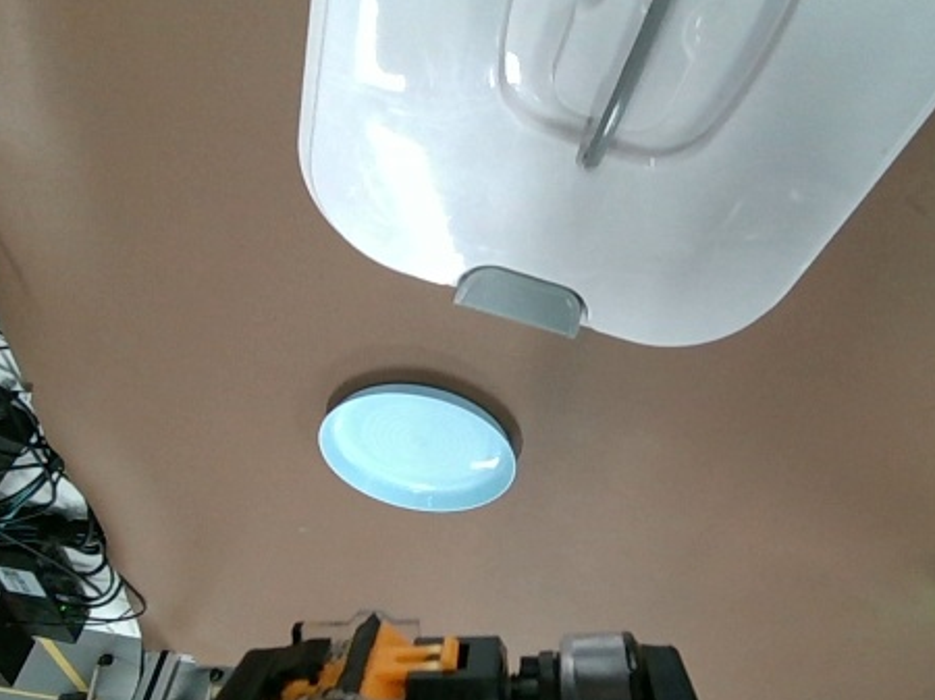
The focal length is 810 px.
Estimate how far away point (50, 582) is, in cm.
106.2
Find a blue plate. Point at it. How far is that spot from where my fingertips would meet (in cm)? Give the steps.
Where the fingertips would meet: pixel (460, 678), depth ≈ 16.4 cm
Blue plate: pixel (414, 445), depth ≈ 75.7 cm
Ahead = object depth - fingertip depth = 75.7 - 16.4 = 59.3 cm
Right of the fingertips ≈ -8.2 cm
Down from the fingertips ≈ -0.3 cm
Distance = √(ahead² + right² + down²) = √(59.3² + (-8.2)² + (-0.3)²) = 59.9 cm
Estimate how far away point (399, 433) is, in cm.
74.6
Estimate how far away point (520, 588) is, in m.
0.972
